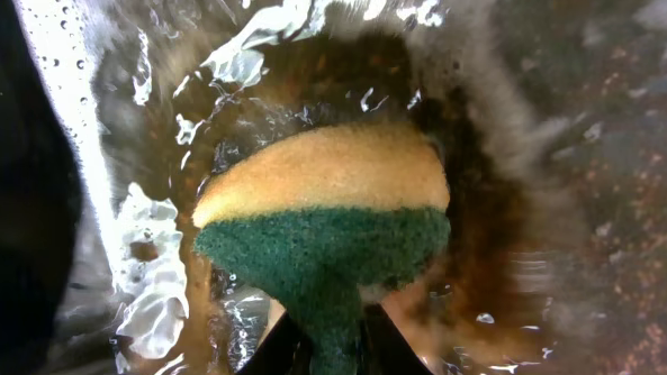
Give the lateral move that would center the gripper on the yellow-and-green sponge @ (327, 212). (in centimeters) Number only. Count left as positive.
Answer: +0.1
